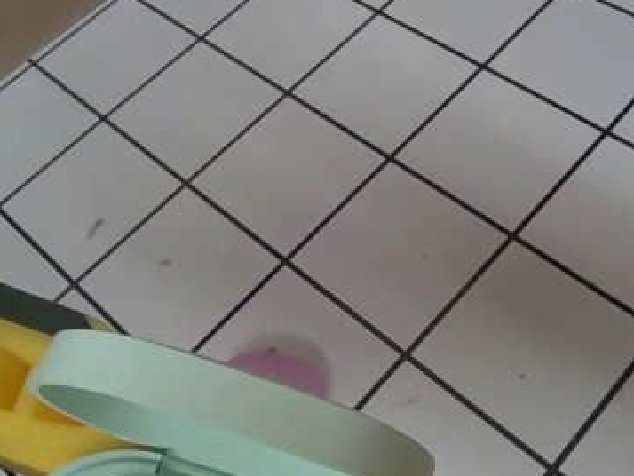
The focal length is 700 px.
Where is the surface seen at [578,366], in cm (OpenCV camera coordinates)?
(14.3, 7.0, 37.3)

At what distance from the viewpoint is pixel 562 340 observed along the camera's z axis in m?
0.382

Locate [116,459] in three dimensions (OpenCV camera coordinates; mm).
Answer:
(-32, 36, 113)

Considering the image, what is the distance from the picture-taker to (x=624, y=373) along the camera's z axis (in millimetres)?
366

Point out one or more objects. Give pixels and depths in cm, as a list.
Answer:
- small pink-purple bud (285, 366): 40.6 cm

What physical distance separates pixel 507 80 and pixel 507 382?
8.66 inches

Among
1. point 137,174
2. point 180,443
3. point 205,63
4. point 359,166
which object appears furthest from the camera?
point 205,63

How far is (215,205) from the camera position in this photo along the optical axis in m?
0.478

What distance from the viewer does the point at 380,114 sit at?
0.492 metres

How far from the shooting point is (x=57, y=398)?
10.0 centimetres

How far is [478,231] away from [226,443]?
1.129 feet

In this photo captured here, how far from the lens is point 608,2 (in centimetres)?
50.8

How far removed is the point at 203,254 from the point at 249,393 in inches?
14.79

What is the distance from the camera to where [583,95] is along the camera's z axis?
469mm

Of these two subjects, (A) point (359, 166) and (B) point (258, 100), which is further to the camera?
(B) point (258, 100)

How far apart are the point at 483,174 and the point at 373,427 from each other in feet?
1.239

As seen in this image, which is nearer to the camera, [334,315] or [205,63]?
[334,315]

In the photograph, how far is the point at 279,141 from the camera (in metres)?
0.497
